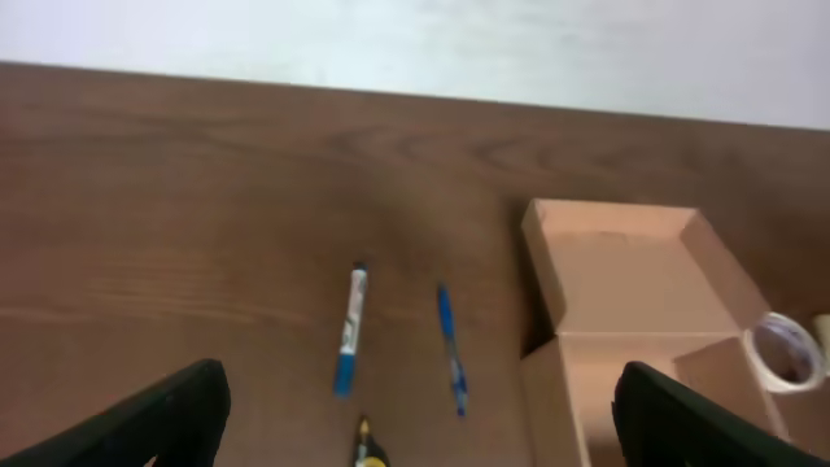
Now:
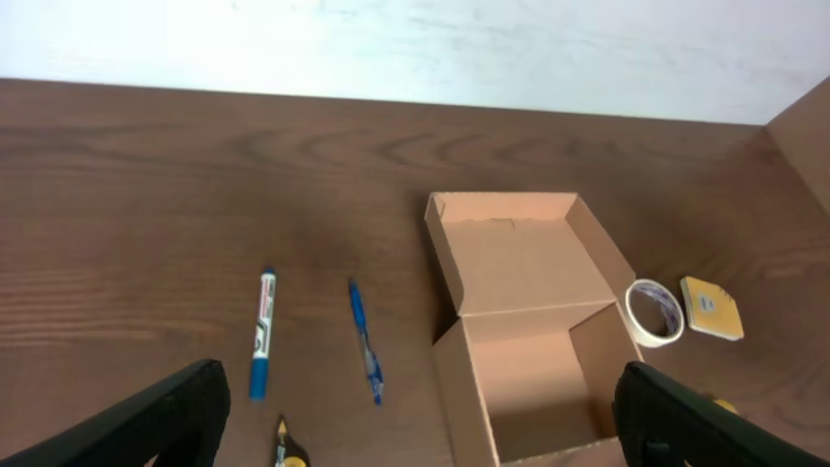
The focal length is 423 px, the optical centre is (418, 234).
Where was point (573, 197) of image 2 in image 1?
[691, 214]
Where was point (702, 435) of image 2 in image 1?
on the gripper
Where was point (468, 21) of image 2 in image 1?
[582, 18]
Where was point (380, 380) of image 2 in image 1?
[464, 391]
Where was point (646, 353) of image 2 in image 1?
[774, 400]
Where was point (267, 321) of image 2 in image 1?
[356, 317]
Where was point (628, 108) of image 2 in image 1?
[759, 115]
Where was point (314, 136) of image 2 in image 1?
[411, 135]
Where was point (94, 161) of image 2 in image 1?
[210, 151]
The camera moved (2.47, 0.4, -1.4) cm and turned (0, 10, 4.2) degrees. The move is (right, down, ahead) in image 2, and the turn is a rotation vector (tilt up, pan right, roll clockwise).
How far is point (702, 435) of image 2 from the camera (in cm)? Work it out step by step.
Match in image 1: it moves with the camera, so can't triangulate
Estimated depth: about 6.7 cm
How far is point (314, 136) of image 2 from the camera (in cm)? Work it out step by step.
Match in image 1: (411, 135)
Lens distortion: small
Without the rotation = (411, 135) rotated by (0, -10, -4.2) degrees = (329, 137)
Shift in x = 329 - 314 = 15 px
Pixels from centre = 329 - 418 = -89 px
Depth = (focal length * move right - pixels from centre * move ahead) / shift = (423 * 2.47 - (-89) * (-1.4)) / 15 = (1044.81 - 124.6) / 15 = 920.21 / 15 = 61.3 cm
